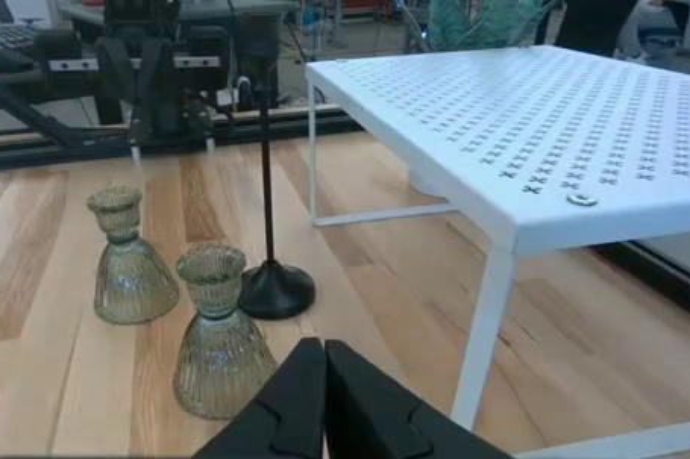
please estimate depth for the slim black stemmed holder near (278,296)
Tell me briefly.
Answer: Around 0.381 m.
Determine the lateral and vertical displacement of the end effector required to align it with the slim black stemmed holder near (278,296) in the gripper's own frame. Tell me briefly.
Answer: The gripper should go 0.010 m left and 0.094 m down.
